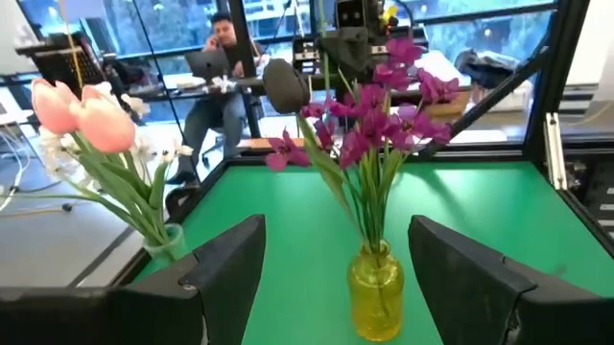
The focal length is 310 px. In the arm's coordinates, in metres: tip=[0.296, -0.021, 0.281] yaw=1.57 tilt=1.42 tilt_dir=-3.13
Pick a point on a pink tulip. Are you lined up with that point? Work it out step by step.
Pink tulip: pixel (52, 99)
Where the gripper would land if it went straight down: below the image
Offset right in the image ≈ -0.214 m
Offset up in the image ≈ 0.158 m
Image right, in the arm's axes = (cos(yaw), sin(yaw)) = (cos(1.57), sin(1.57)) = (0.001, 1.000)
Image up, in the arm's axes = (-sin(yaw), cos(yaw)) = (-1.000, 0.001)
Move = offset right · image right + offset up · image up = -0.214 · (0.001, 1.000) + 0.158 · (-1.000, 0.001) = (-0.158, -0.214) m
Goal = tip + move = (0.296, -0.021) + (-0.158, -0.214) = (0.138, -0.235) m
Distance to move = √((-0.158)² + (-0.214)²) = 0.266 m
Lined up (within 0.02 m)? 0.266 ≥ 0.02, so no
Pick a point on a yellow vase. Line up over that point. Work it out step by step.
Yellow vase: pixel (376, 279)
Where the gripper would land if it went straight down: below the image
Offset right in the image ≈ 0.038 m
Offset up in the image ≈ 0.144 m
Image right, in the arm's axes = (cos(yaw), sin(yaw)) = (cos(1.57), sin(1.57)) = (0.001, 1.000)
Image up, in the arm's axes = (-sin(yaw), cos(yaw)) = (-1.000, 0.001)
Move = offset right · image right + offset up · image up = 0.038 · (0.001, 1.000) + 0.144 · (-1.000, 0.001) = (-0.144, 0.038) m
Goal = tip + move = (0.296, -0.021) + (-0.144, 0.038) = (0.152, 0.017) m
Distance to move = √((-0.144)² + 0.038²) = 0.149 m
Lined up to begin with (within 0.02 m)? 0.149 ≥ 0.02, so no
